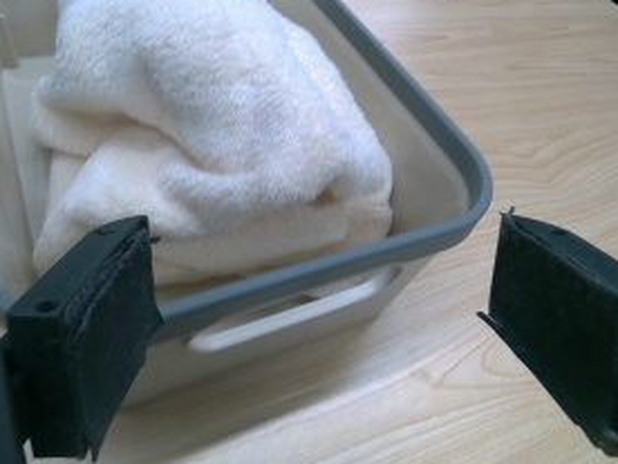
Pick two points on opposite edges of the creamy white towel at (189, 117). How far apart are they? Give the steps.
True size ≈ 15.4 cm
Endpoints: (34, 117), (366, 117)
Apparent size = 366 - 34 = 332 px
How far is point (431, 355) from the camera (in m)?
0.24
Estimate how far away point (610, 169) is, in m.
0.38
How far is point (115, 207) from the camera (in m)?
0.18
